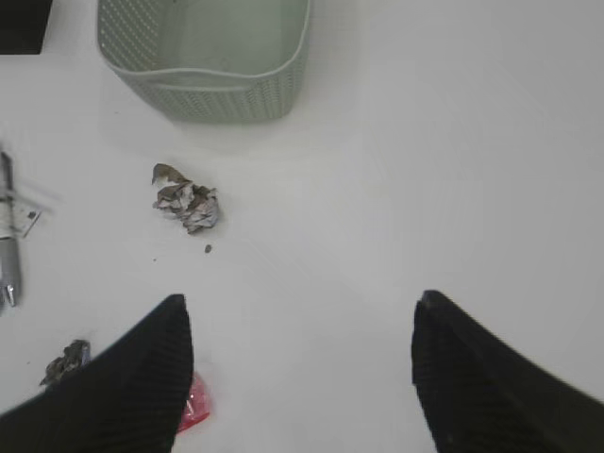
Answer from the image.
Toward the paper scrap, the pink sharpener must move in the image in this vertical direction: up.
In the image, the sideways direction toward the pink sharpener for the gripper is left.
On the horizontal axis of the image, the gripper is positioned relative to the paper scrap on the right.
